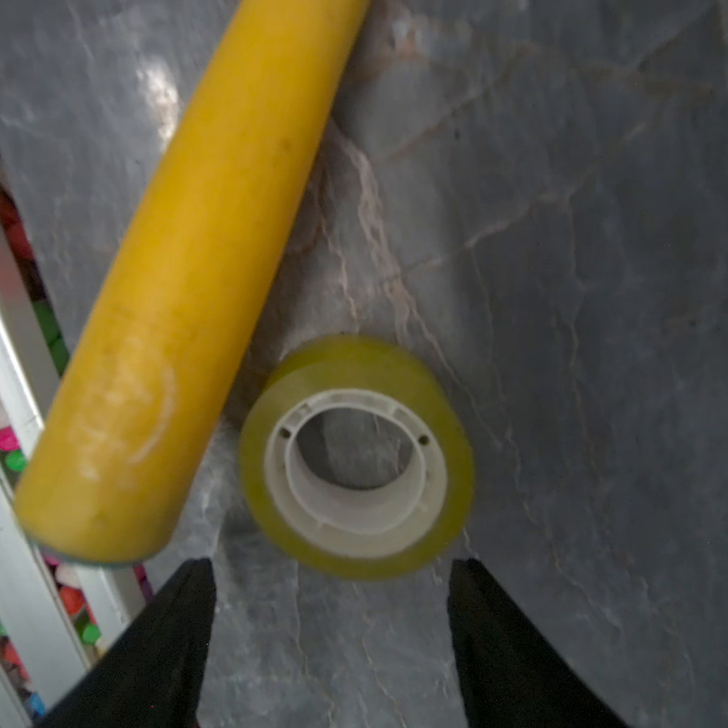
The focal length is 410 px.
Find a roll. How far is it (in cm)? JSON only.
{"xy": [358, 534], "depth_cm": 8.7}
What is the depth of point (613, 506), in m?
0.098
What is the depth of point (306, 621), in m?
0.113
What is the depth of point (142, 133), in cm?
8.1
